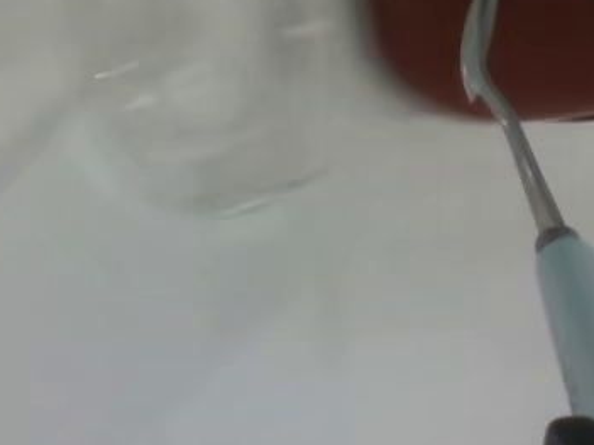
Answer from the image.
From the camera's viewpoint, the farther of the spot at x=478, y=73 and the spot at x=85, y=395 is the spot at x=478, y=73.
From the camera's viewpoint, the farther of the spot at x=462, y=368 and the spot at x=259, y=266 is the spot at x=462, y=368.
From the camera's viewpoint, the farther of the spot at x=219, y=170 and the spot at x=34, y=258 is the spot at x=219, y=170.
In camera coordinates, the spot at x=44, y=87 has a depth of two hundred twenty-seven millimetres.
